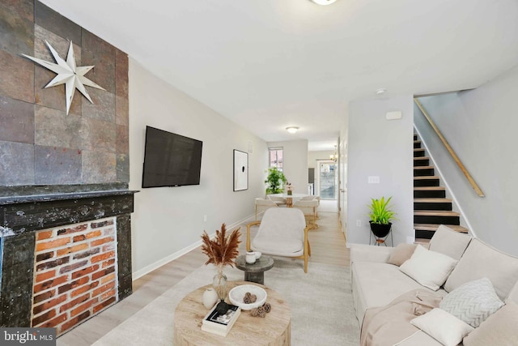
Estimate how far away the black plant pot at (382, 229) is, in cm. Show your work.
Opposite edges: (370, 227), (391, 227)
Physical size: about 32.8 cm
Size in the image = 391 - 370 = 21 px
Focal length: about 230 px
Depth = focal length * physical size / size in the image = 230 * 32.8 / 21 = 359.2 cm
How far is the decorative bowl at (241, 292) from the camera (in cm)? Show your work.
Opposite edges: (228, 296), (267, 296)
Physical size: about 29.6 cm
Size in the image = 267 - 228 = 39 px
Depth = focal length * physical size / size in the image = 230 * 29.6 / 39 = 174.6 cm
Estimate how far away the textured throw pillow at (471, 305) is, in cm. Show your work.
Opposite edges: (447, 312), (488, 278)
Physical size: about 29.6 cm
Size in the image = sqrt((488 - 447)^2 + (312 - 278)^2) = 53 px
Depth = focal length * physical size / size in the image = 230 * 29.6 / 53 = 128.5 cm
